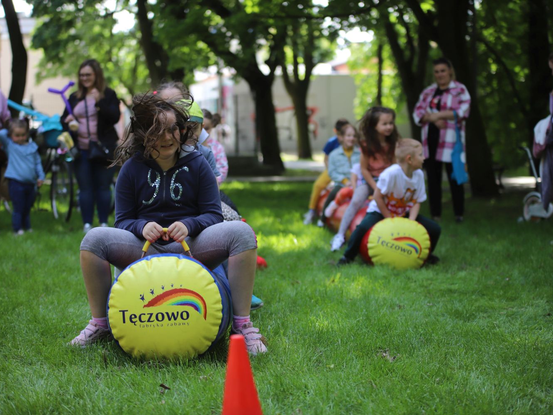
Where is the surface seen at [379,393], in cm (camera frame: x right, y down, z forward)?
(53, 96, 337)

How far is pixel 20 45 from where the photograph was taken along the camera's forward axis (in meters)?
11.7

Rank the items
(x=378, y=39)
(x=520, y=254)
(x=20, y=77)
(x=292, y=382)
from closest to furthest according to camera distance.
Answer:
(x=292, y=382), (x=520, y=254), (x=20, y=77), (x=378, y=39)

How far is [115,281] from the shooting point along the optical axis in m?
3.75

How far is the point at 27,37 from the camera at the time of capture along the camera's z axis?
49.5 meters

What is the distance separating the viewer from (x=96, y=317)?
416 cm

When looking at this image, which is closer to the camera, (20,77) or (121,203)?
(121,203)

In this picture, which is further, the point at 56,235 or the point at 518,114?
the point at 518,114

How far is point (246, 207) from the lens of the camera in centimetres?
1194

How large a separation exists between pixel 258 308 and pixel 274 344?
3.30ft

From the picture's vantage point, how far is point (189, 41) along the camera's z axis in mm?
15982

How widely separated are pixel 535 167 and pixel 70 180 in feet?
23.4

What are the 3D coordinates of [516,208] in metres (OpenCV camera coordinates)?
(4.15, 0.02, 11.41)

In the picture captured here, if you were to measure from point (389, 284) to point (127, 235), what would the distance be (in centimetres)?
279

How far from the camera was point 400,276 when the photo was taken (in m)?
6.27

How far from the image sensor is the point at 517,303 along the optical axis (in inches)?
206

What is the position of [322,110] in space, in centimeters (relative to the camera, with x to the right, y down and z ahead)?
(351, -748, 5047)

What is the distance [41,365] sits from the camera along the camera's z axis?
12.6 ft

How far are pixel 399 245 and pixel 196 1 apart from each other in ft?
37.8

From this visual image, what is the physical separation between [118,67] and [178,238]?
101 feet

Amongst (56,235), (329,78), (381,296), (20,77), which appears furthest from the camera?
(329,78)

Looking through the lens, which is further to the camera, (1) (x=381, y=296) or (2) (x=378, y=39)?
(2) (x=378, y=39)

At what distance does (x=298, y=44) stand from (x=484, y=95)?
9914 millimetres
